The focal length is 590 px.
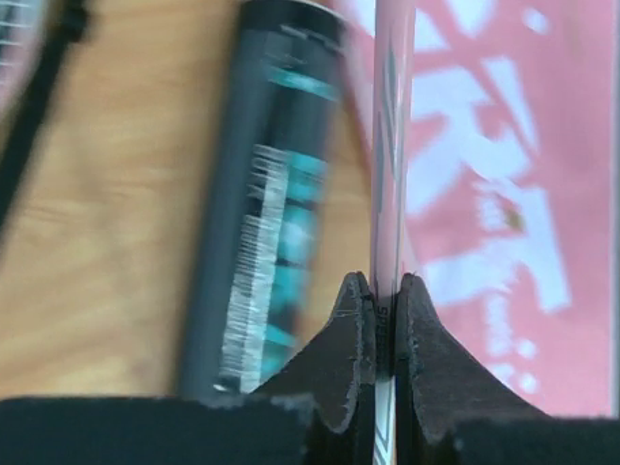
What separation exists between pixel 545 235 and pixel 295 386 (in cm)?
33.5

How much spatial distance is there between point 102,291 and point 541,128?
0.949 ft

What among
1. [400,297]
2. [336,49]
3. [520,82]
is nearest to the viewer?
[400,297]

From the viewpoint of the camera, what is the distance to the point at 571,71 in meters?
0.379

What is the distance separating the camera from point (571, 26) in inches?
14.90

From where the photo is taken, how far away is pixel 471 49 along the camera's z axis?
1.203 ft

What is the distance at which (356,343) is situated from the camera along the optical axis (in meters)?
0.097

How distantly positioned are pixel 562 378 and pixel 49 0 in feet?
1.267

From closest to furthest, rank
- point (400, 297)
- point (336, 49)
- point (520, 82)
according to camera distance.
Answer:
point (400, 297) → point (336, 49) → point (520, 82)

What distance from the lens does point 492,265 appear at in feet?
1.200

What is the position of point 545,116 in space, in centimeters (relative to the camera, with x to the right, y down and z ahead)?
(15.9, -7.8, 37.6)

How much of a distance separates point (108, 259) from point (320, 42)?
0.553 feet

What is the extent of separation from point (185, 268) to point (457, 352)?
27.9 centimetres

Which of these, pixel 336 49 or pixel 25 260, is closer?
pixel 336 49

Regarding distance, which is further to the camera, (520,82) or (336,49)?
(520,82)

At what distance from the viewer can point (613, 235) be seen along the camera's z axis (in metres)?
0.390

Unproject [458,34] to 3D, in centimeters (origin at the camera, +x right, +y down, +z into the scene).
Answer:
(9.6, -12.8, 36.6)

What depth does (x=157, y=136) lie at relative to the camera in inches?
13.76

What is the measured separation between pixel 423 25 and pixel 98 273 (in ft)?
0.800

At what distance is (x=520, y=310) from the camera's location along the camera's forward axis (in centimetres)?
37.3

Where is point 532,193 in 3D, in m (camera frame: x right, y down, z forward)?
(0.147, -0.026, 0.372)

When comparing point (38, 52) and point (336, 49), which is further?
point (38, 52)

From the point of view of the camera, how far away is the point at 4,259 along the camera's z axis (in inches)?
13.33
